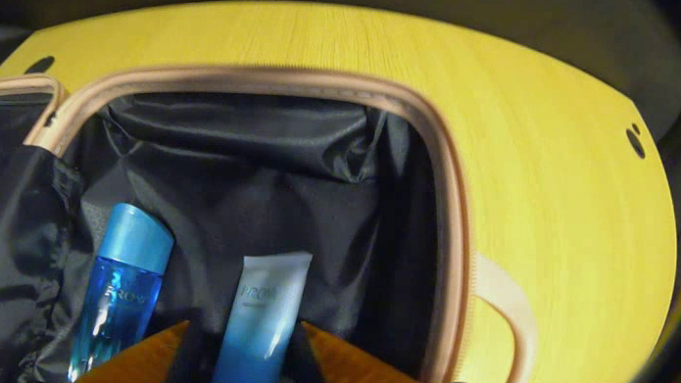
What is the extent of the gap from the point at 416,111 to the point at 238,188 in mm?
120

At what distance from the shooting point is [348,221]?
0.189m

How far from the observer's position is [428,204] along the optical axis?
0.153m

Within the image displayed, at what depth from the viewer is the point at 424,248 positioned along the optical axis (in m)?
0.145

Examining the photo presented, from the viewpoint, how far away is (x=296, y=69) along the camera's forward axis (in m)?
0.153

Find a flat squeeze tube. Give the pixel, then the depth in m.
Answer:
[253,351], 0.121 m

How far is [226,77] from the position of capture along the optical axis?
149 millimetres

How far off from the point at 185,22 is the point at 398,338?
395 millimetres

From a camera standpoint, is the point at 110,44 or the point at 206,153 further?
the point at 110,44

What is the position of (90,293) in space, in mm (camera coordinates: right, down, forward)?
(-122, 62, 114)

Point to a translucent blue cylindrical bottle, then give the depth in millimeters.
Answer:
(121,287), 123 millimeters

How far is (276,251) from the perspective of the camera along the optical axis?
178 mm

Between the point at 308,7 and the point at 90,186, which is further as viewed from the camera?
the point at 308,7

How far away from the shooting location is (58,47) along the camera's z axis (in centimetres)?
24.2

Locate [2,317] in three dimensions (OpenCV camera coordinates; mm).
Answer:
(-180, 87, 83)

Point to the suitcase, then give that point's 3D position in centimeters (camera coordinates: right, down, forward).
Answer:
[444,223], at (4.8, 1.6, 13.6)

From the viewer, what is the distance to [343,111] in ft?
0.545

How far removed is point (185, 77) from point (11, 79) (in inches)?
7.02

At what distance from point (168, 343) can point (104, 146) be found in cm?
15.3
